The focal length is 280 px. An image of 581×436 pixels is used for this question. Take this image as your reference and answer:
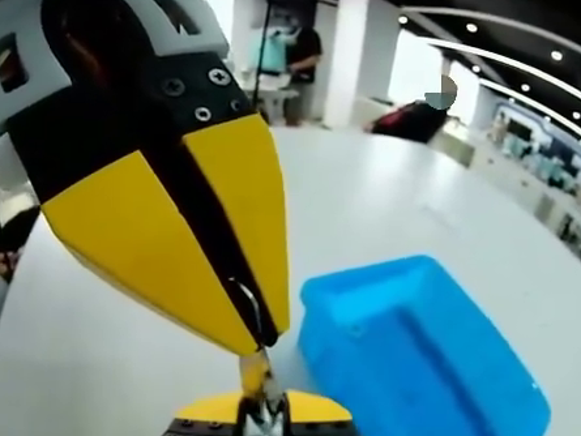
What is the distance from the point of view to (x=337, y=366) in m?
0.138

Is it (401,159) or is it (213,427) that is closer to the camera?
(213,427)

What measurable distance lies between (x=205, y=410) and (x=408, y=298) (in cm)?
19.3

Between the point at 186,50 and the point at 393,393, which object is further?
the point at 393,393

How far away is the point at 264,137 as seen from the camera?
64 millimetres

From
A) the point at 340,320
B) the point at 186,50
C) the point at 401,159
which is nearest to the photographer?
the point at 186,50

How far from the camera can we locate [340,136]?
77.9cm

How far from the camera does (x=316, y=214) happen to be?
13.97 inches

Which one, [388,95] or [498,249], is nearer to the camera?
[498,249]

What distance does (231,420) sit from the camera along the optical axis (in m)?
0.069

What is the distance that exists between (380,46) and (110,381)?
4335 mm

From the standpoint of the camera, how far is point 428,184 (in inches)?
22.19

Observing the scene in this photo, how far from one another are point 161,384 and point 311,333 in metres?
0.103

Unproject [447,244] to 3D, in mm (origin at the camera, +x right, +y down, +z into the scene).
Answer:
(227, 31, 353)

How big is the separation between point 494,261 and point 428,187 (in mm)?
242

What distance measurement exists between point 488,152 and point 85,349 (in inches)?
113.98

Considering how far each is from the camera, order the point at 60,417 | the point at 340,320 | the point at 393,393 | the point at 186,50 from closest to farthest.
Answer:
the point at 186,50, the point at 60,417, the point at 393,393, the point at 340,320

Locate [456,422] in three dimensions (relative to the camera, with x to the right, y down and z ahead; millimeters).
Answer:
(128, 141, 133)

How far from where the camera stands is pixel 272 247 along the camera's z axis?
0.061 meters

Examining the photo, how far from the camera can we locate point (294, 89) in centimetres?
220.9

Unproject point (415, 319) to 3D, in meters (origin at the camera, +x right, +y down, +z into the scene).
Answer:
(0.109, 0.082, 0.207)

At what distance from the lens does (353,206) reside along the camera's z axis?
0.393 m

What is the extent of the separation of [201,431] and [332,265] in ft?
0.725
